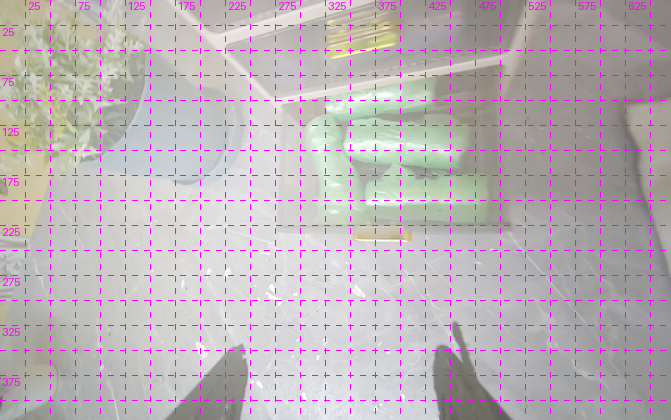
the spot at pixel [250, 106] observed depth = 37.5 cm
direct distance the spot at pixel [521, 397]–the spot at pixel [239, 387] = 24.5 cm
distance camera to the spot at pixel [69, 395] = 39.5 cm
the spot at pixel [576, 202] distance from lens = 23.7 cm
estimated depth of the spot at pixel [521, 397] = 22.8 cm
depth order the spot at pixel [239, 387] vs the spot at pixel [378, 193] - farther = the spot at pixel [378, 193]
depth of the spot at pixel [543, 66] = 26.3 cm
